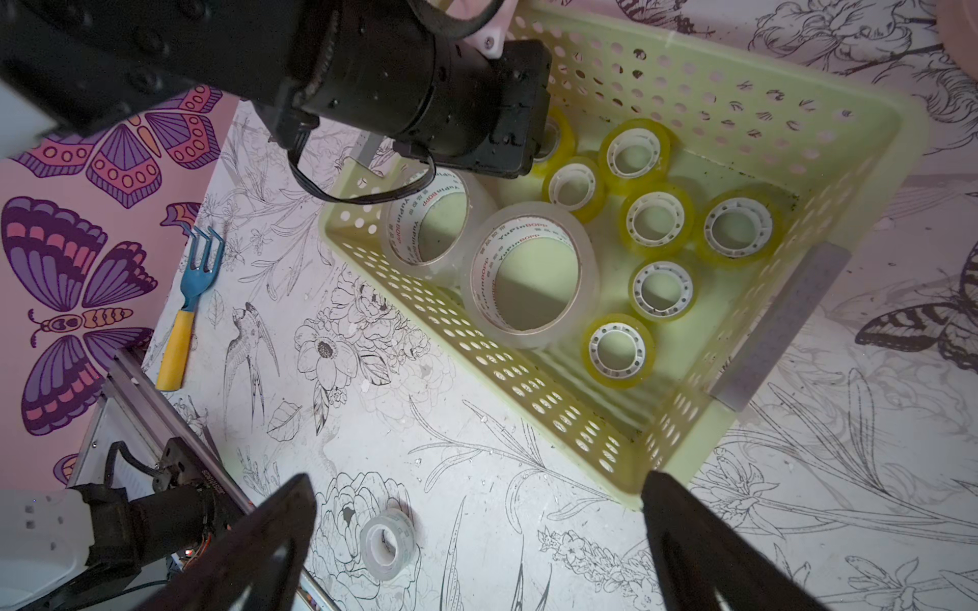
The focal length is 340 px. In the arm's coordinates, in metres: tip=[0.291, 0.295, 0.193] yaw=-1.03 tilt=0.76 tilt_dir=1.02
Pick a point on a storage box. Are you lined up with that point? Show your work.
Storage box: pixel (793, 110)
Where the gripper would land if lowered straight down: (555, 437)
Error right in the image ≈ 0.127 m
Error up in the image ≈ 0.158 m
Image right, in the arm's axes = (cos(yaw), sin(yaw)) = (cos(-1.03), sin(-1.03)) = (0.515, -0.857)
Image up, in the arm's axes = (-sin(yaw), cos(yaw)) = (0.857, 0.515)
Move = error right · image right + error up · image up = 0.127 · (0.515, -0.857) + 0.158 · (0.857, 0.515) = (0.201, -0.027) m
Goal = tip + move = (0.291, 0.295) + (0.201, -0.027) = (0.492, 0.268) m
Length of the move = √(0.201² + (-0.027)²) = 0.203 m
Lined up (within 0.02 m)? 0.203 ≥ 0.02, so no
